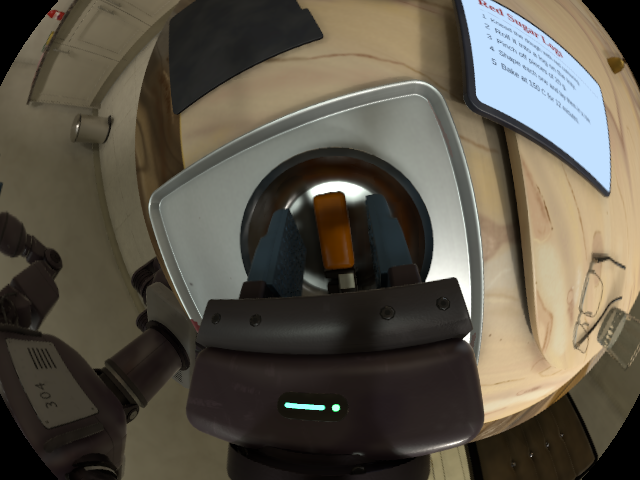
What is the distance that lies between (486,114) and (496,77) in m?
0.04

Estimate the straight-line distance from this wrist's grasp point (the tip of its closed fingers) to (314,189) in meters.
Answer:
0.05

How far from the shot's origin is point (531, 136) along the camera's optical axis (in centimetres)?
9.1

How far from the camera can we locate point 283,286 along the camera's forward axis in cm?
9.7

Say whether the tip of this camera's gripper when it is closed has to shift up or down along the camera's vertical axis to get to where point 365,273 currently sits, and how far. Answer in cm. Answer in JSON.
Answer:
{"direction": "down", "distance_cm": 3.7}

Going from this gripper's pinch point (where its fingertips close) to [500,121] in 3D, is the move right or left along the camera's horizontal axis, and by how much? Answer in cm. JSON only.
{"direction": "right", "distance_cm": 12.1}

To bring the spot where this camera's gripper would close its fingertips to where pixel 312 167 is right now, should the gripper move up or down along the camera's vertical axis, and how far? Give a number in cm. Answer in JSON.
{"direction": "up", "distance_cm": 4.3}

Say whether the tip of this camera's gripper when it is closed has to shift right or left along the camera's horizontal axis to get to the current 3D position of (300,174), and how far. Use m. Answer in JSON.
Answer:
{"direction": "left", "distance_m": 0.022}

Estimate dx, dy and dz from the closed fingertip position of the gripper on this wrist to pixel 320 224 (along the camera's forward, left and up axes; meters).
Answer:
(0.026, 0.007, 0.002)

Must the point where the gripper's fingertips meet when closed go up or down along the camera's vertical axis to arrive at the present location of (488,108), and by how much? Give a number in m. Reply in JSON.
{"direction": "up", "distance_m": 0.082}

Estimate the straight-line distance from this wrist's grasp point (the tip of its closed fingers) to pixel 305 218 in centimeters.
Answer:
4.6

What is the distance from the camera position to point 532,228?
0.11m

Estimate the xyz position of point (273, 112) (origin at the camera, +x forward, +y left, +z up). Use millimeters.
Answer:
(159, 40, 110)

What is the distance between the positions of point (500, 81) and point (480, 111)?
4.0cm

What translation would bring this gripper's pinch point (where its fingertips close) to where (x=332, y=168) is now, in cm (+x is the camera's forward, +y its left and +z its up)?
(2.0, -0.1, 4.4)

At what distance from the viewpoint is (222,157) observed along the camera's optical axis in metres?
0.17

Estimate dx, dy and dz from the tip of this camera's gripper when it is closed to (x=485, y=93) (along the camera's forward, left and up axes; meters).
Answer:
(-0.039, -0.108, 0.093)

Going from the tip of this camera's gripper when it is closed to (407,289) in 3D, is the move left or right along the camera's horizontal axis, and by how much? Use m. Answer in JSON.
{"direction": "right", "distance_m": 0.020}

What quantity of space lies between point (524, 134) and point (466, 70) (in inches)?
2.57

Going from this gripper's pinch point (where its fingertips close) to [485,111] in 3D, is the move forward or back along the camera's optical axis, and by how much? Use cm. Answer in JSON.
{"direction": "back", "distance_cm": 3.4}
